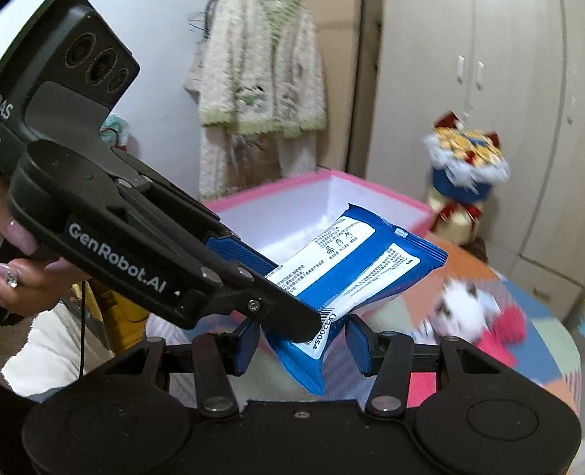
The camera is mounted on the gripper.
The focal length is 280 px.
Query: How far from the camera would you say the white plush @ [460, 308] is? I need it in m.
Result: Roughly 0.27 m
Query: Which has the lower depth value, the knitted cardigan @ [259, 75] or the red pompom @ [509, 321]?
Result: The red pompom
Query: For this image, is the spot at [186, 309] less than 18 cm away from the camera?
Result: Yes
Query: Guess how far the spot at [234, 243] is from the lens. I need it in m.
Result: Roughly 0.17 m
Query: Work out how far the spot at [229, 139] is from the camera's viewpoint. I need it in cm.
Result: Roughly 111 cm
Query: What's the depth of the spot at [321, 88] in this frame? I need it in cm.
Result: Roughly 112 cm
